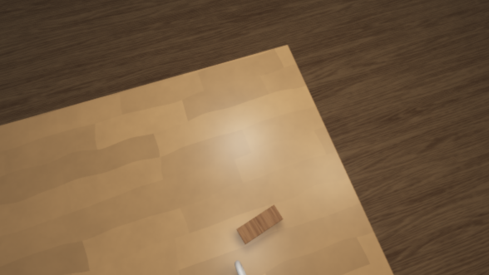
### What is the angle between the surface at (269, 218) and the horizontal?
about 0°

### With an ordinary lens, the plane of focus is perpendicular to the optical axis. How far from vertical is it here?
about 72°

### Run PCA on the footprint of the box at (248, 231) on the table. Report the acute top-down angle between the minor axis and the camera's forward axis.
about 32°

